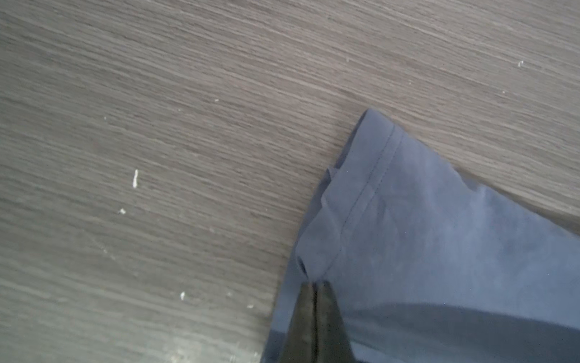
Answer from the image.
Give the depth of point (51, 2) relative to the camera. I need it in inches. 6.3 in
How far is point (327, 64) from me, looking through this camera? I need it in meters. 0.157 m
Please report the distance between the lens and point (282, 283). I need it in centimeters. 14.0 cm
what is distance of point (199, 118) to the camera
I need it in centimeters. 15.2 cm
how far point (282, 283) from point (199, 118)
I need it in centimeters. 10.4 cm
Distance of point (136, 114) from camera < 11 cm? no
